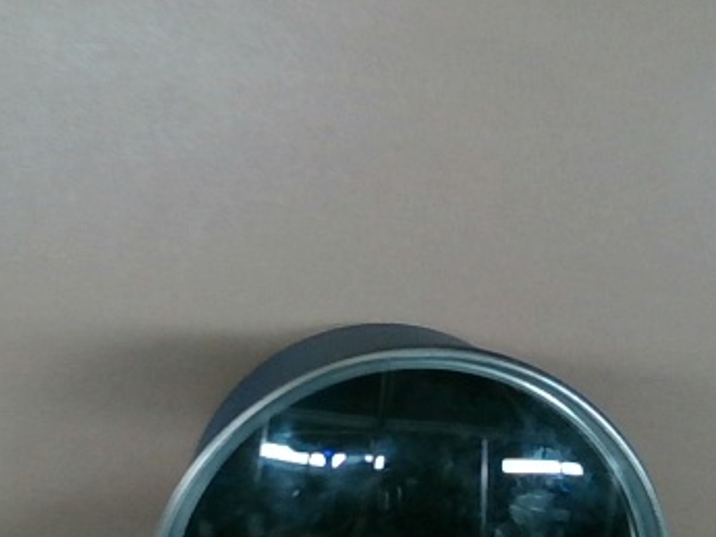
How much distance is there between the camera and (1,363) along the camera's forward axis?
311 millimetres

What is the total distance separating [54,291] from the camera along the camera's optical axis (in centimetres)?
31.1

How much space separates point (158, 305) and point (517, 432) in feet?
0.49

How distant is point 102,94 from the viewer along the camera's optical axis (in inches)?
12.05

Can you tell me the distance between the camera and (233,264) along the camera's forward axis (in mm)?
321

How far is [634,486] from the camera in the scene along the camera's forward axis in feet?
0.85

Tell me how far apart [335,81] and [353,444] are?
0.15m

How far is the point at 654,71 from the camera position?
1.108 feet

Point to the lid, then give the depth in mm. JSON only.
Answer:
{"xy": [416, 513], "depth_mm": 252}

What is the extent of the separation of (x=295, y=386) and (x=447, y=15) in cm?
16.7

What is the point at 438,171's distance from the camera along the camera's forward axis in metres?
0.33

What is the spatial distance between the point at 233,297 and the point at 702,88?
0.21 metres

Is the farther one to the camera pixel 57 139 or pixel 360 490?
pixel 57 139

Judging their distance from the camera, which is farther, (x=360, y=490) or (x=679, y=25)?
(x=679, y=25)

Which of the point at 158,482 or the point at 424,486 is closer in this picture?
the point at 424,486

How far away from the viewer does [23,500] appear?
12.53 inches

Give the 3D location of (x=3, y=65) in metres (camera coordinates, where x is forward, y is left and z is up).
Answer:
(0.299, 0.135, 0.078)

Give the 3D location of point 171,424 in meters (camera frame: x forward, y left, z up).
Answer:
(0.324, 0.077, -0.064)
